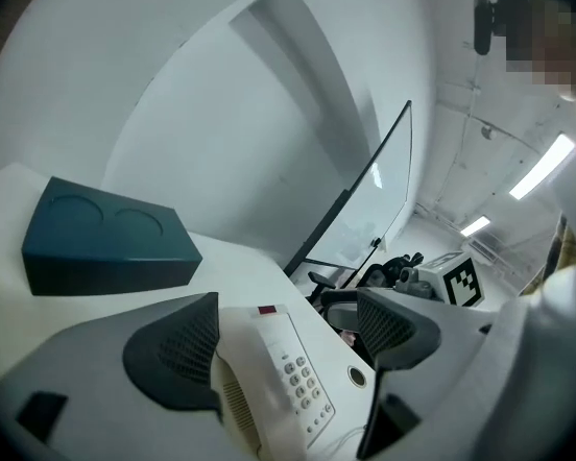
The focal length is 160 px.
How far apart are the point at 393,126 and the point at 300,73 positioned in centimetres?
45.5

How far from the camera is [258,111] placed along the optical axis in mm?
461

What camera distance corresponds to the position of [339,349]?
1.132 ft

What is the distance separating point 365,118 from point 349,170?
1.362 feet

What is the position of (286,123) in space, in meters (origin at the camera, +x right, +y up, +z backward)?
(-0.007, 0.427, -0.547)

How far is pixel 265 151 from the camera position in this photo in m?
0.58

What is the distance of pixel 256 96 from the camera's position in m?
0.42

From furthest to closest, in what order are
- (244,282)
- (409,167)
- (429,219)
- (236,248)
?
(429,219)
(409,167)
(236,248)
(244,282)

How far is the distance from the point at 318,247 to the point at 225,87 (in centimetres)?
67.6

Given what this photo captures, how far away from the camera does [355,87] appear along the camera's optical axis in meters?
0.44

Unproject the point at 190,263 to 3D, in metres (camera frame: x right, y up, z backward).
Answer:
(-0.149, -0.052, -0.219)

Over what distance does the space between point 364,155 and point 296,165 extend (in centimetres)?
43.8

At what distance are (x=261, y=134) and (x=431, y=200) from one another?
405.1 cm

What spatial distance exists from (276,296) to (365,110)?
32.06 inches

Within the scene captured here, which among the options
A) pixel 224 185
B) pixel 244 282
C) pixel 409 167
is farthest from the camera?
pixel 409 167

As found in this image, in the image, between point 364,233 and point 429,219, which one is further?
point 429,219

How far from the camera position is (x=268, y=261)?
582 millimetres

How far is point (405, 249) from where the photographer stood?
3.70 metres

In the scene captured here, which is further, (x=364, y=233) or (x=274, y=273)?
(x=364, y=233)

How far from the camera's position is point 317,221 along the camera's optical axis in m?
1.10

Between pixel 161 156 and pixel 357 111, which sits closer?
pixel 161 156

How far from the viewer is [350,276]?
1531 millimetres

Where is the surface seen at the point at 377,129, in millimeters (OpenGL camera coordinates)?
(475, 527, -669)
